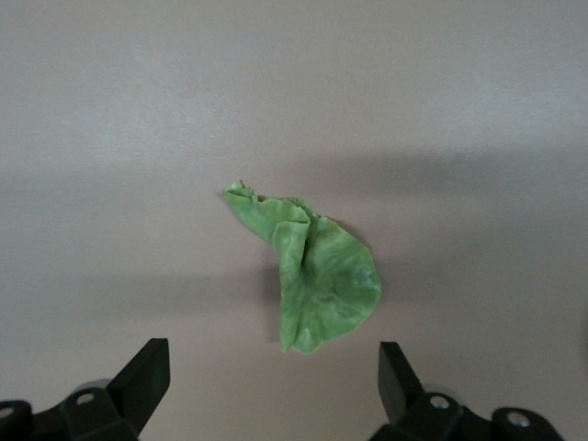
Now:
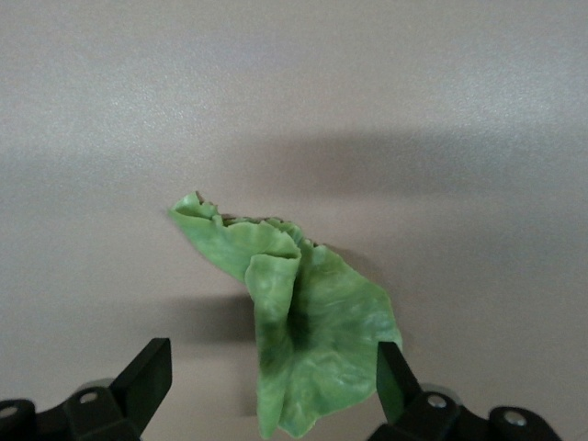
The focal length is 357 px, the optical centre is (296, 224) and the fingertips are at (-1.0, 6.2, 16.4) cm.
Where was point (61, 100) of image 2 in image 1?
[152, 119]
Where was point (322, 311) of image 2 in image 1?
[325, 261]
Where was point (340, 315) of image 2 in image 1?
[337, 266]
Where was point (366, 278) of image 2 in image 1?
[354, 238]
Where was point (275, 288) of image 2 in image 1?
[293, 243]
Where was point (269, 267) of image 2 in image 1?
[289, 229]
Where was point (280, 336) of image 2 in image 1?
[295, 277]
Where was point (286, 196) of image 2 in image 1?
[300, 183]
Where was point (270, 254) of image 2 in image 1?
[289, 221]
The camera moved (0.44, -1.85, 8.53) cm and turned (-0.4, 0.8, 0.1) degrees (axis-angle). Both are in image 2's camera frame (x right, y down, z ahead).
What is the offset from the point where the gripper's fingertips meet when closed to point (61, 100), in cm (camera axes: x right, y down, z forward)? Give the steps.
Same point in image 1: (152, 119)
Lens distortion: small
Without the rotation = (152, 119) rotated by (0.4, -0.8, -0.1) degrees = (146, 116)
Disparity in x = 146 - 61 = 85 px
Pixels from centre = 146 - 296 = -150 px
Depth = (focal length * move right - pixels from centre * move ahead) / disparity = (357 * 0.44 - (-150) * 8.53) / 85 = (157.08 - (-1279.5)) / 85 = 1436.58 / 85 = 16.9 cm
Right of the camera ≈ -11.3 cm
Down from the camera ≈ -5.9 cm
From the fingertips = (right, down, depth) - fingertips = (-11.3, -5.9, 16.9) - (-1.0, 6.2, 16.4) = (-10.3, -12.1, 0.5) cm
If I closed now, would that point be between the fingertips? no
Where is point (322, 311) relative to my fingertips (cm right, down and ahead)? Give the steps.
Same point in image 1: (325, 261)
Lens distortion: small
Without the rotation = (325, 261) rotated by (0.4, -0.8, -0.1) degrees = (320, 258)
Disparity in y = 258 - 311 = -53 px
Pixels from centre = 258 - 224 = 34 px
Depth = (focal length * move down - pixels from centre * move ahead) / disparity = (357 * (-1.85) - 34 * 8.53) / (-53) = (-660.45 - 290.02) / (-53) = -950.47 / (-53) = 17.9 cm
Right of the camera = (x - centre x) * depth / focal length = (322 - 296) * 17.9 / 357 = 1.3 cm
Down from the camera = (y - centre y) * depth / focal length = (311 - 224) * 17.9 / 357 = 4.4 cm
From the fingertips = (right, down, depth) - fingertips = (1.3, 4.4, 17.9) - (-1.0, 6.2, 16.4) = (2.3, -1.8, 1.5) cm
If I closed now, would that point be between the fingertips? no
